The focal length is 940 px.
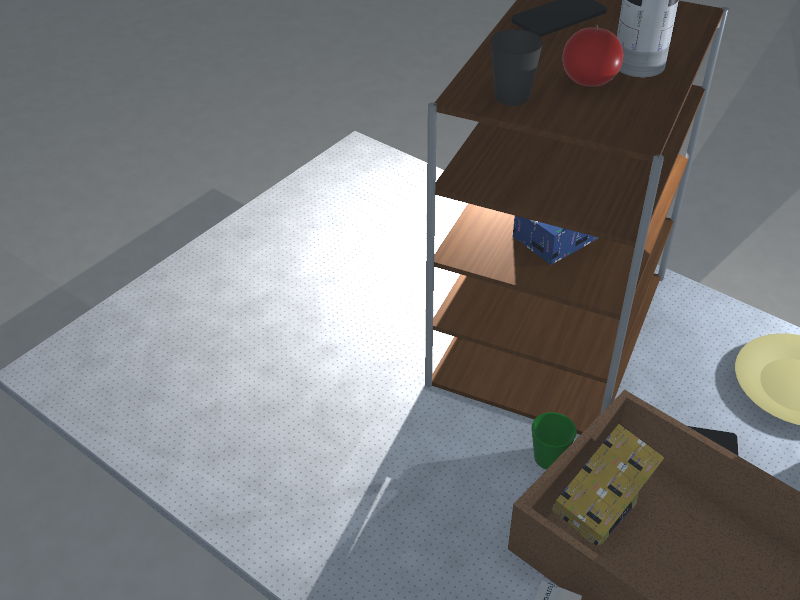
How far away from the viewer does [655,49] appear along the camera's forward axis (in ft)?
4.39

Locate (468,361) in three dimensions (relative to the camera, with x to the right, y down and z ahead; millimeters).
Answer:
(127, 114, 1745)

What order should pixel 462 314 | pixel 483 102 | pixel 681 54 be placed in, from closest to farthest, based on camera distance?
pixel 483 102 < pixel 681 54 < pixel 462 314

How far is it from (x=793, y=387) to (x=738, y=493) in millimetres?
325

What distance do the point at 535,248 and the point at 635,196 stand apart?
7.56 inches

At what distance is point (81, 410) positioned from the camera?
1683 mm

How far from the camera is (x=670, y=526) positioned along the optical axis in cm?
149.0

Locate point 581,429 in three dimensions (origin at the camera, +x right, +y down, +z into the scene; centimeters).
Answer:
(31.3, 22.3, 162.6)

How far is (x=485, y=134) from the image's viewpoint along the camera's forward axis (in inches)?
59.88

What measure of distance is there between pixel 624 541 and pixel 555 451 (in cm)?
17.3

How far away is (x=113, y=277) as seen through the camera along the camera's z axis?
321.0cm

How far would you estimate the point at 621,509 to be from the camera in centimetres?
141.0

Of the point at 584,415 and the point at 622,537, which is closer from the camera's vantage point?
the point at 622,537

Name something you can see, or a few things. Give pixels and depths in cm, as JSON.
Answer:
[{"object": "cup", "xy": [514, 66], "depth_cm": 126.4}, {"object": "phone", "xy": [557, 15], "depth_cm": 149.2}]

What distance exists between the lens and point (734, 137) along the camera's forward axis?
378.7 centimetres

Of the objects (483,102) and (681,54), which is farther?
(681,54)

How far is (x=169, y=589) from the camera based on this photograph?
235.1 cm

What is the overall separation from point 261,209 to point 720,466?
112.8 centimetres
